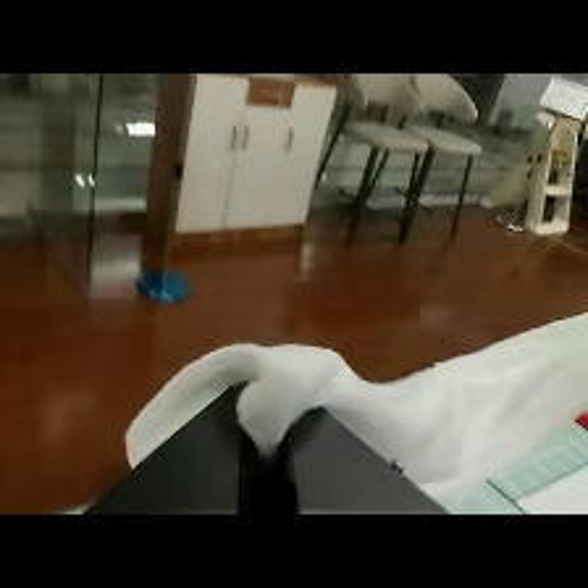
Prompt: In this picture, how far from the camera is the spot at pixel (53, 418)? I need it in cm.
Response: ~170.2 centimeters

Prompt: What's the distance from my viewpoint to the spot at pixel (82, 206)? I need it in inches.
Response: ~100.0 inches

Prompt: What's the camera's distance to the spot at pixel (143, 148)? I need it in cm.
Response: ~278.3 centimeters

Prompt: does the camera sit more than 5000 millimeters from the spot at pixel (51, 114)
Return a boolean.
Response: false

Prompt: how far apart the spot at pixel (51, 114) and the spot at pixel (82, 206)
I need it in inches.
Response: ~14.8 inches

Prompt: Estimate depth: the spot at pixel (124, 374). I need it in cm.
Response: ~194.7 centimeters

